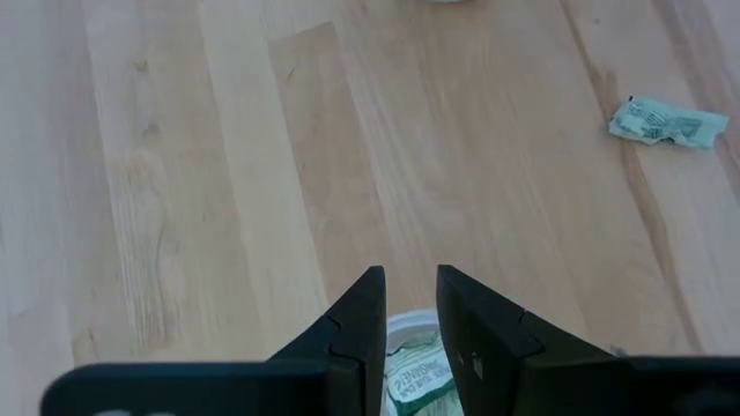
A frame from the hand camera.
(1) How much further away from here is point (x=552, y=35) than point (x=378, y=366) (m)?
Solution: 0.143 meters.
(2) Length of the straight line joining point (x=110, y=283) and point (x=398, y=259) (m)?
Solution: 0.201 meters.
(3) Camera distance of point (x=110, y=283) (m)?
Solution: 0.257 meters.
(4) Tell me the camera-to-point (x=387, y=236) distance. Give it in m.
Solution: 0.228 meters.
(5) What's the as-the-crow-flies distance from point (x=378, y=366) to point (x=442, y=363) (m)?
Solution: 0.136 meters.
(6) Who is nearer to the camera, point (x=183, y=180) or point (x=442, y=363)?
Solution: Point (x=442, y=363).
